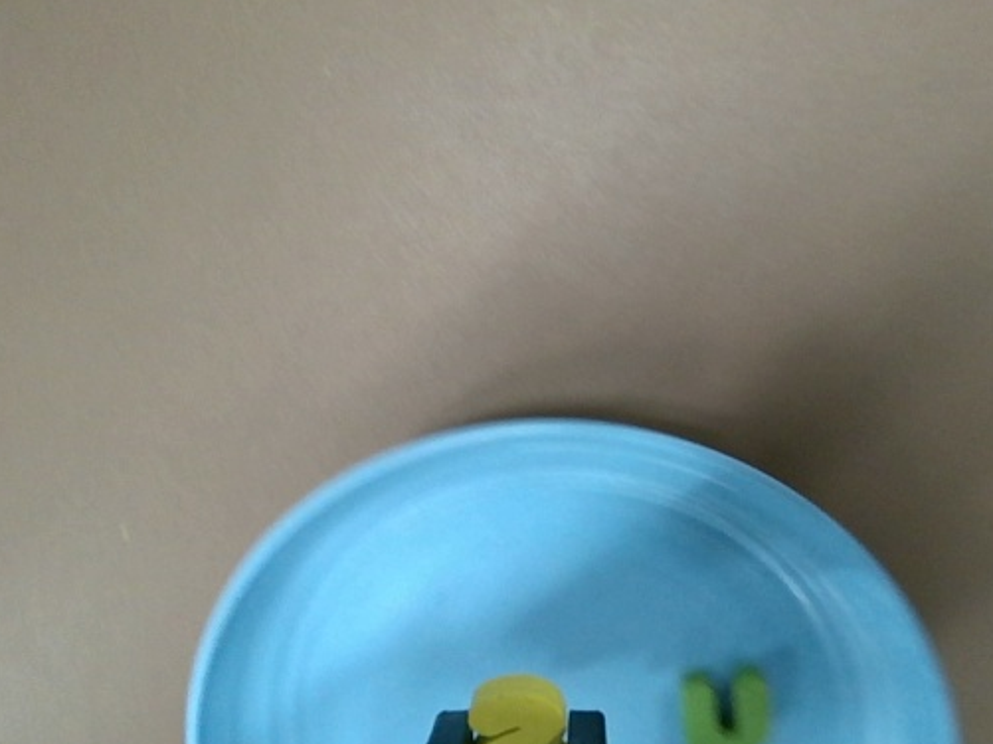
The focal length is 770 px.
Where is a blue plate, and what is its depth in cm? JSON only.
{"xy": [610, 560], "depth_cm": 20.1}
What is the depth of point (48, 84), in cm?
18.3
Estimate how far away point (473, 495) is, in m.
0.195
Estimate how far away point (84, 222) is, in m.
0.191
